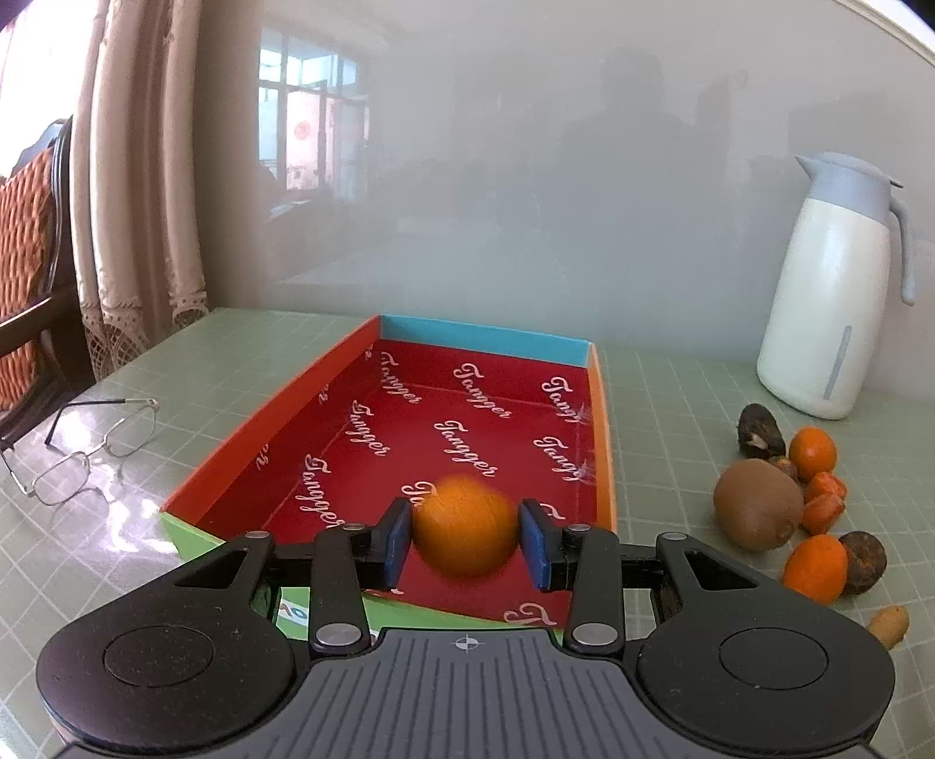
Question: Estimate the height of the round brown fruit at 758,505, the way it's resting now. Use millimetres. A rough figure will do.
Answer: I'd say 43 mm.

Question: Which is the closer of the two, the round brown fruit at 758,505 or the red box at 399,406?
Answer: The round brown fruit sits closer.

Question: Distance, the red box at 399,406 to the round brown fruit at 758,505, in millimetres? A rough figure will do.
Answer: It's about 259 mm.

